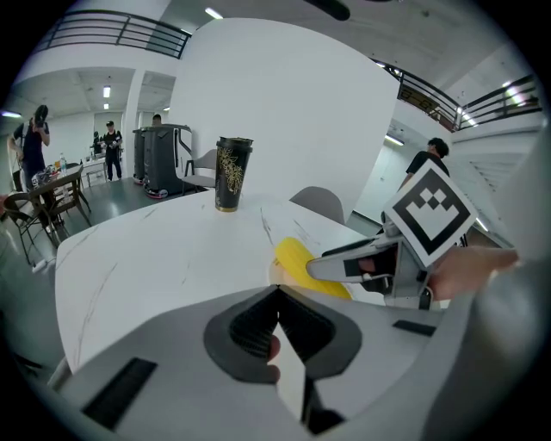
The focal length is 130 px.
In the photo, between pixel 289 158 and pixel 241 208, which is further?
pixel 289 158

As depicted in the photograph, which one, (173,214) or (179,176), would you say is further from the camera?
(179,176)

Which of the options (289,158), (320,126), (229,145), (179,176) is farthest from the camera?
(179,176)

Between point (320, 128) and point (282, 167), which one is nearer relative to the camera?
point (320, 128)

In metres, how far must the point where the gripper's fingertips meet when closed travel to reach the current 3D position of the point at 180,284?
0.154

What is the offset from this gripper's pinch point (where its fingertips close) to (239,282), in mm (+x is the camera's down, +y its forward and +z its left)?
(41, 75, 65)

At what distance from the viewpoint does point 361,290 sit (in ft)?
0.738

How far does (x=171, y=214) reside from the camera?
10.56 inches

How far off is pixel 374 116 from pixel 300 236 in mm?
1322

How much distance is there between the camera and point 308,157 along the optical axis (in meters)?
1.184

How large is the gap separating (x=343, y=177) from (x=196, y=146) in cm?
220.7

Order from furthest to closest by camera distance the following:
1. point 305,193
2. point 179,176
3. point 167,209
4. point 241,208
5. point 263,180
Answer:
point 179,176 > point 263,180 > point 305,193 > point 241,208 > point 167,209

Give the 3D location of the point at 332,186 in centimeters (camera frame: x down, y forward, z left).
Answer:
(-34.1, 119.0, -54.4)

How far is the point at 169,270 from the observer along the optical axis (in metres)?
0.159

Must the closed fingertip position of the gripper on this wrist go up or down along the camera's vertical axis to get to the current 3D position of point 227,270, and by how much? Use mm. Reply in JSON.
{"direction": "down", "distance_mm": 27}

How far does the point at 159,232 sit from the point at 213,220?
0.125 meters

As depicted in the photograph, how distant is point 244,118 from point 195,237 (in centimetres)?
166.1

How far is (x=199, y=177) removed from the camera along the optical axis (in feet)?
4.695

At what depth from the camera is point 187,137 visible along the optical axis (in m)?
1.515

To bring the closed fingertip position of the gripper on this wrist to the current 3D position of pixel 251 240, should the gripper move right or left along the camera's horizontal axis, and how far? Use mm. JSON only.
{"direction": "left", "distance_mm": 63}

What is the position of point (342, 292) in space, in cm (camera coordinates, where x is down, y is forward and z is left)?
(10.5, 16.6, -9.6)

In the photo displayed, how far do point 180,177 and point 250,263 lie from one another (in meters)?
2.175

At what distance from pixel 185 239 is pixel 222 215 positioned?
0.120m

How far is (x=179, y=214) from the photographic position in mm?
278

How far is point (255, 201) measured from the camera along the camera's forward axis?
0.455 metres

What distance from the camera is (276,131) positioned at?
3.974ft

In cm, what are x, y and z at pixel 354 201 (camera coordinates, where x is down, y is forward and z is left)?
(-19.7, 115.1, -75.2)
